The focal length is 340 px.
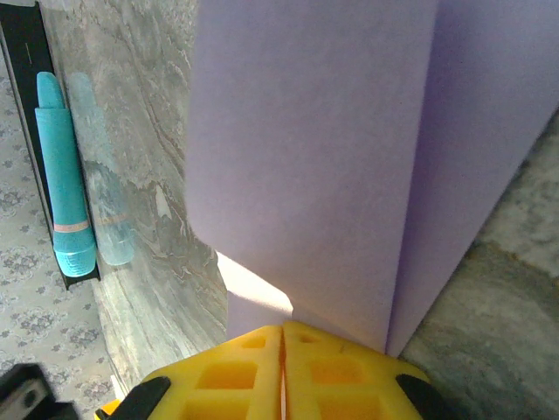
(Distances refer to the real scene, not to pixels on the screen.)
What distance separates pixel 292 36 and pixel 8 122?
700mm

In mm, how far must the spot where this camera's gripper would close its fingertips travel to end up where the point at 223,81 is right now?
75

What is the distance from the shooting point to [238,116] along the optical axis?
9.6 cm

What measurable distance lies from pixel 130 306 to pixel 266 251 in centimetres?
28.4

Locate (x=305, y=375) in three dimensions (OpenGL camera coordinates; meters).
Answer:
(0.005, -0.031, -0.064)

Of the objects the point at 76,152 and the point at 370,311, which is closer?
the point at 370,311

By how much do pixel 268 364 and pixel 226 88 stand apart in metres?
0.074

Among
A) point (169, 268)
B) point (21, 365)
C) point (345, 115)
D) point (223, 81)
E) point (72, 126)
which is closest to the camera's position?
point (345, 115)

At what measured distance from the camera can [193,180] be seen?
125 millimetres

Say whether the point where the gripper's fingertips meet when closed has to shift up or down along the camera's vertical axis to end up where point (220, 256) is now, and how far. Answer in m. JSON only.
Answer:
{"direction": "up", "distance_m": 0.019}

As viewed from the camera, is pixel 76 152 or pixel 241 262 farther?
pixel 76 152

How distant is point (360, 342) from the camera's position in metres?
0.077

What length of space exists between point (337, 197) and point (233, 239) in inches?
1.90

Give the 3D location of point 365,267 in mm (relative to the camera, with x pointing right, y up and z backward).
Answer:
(18, -12, -72)

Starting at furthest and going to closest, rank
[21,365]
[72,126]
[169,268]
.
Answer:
[72,126] > [169,268] > [21,365]

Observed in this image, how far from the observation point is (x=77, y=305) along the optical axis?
652 millimetres

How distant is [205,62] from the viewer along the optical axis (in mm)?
105

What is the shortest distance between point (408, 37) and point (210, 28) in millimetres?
65

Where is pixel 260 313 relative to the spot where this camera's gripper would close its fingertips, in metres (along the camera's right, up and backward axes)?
(-0.007, 0.003, -0.015)

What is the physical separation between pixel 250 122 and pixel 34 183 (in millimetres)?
673

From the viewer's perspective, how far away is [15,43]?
15.28 inches

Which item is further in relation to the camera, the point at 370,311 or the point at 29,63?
the point at 29,63

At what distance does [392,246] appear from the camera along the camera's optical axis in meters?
0.065

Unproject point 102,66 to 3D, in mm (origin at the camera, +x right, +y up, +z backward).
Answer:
(-115, 93, -219)

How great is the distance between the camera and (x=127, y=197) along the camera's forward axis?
9.45 inches

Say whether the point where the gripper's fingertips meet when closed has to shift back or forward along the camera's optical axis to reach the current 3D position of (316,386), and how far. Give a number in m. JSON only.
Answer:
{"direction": "back", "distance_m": 0.032}

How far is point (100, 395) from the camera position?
26.88 inches
